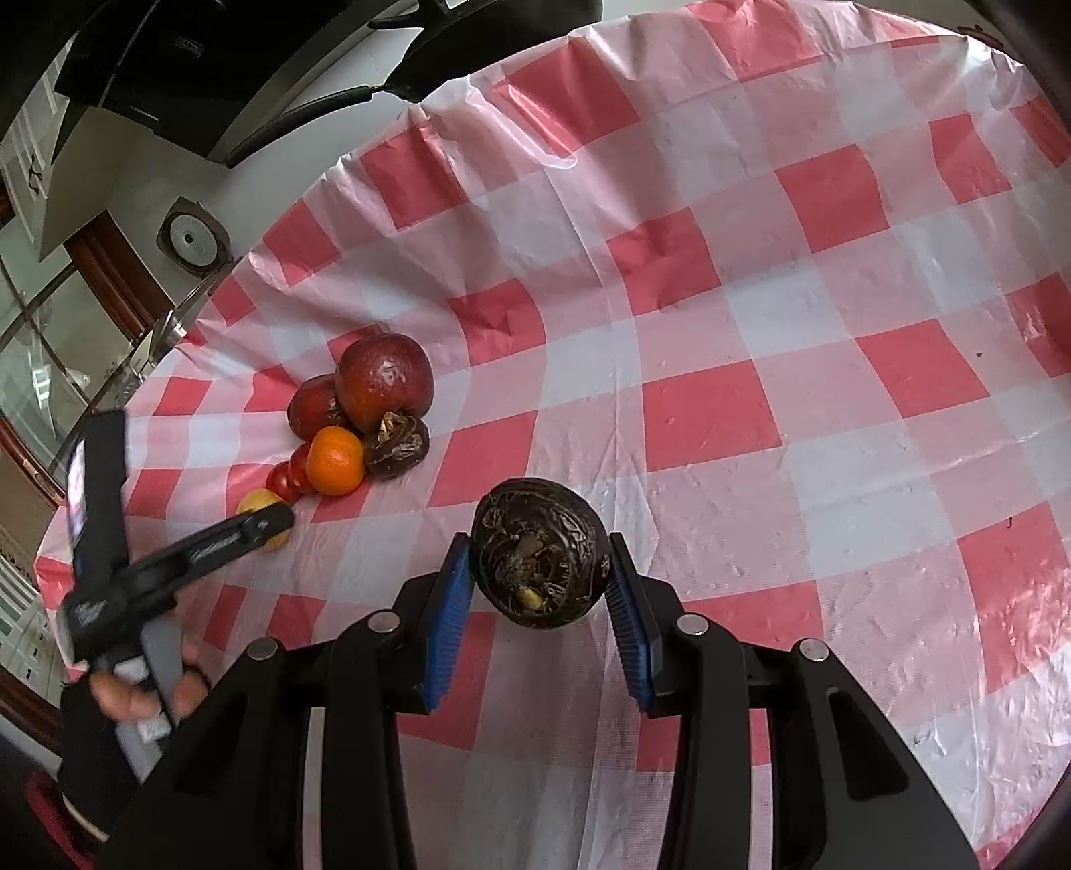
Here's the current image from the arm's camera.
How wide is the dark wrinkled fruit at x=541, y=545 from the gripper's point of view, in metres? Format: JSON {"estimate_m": 0.037}
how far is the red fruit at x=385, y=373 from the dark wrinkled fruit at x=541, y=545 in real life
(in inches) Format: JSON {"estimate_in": 7.3}
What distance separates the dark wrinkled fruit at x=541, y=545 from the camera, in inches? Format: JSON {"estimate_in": 3.9}
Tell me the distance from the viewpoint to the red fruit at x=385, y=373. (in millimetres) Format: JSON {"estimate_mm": 241}
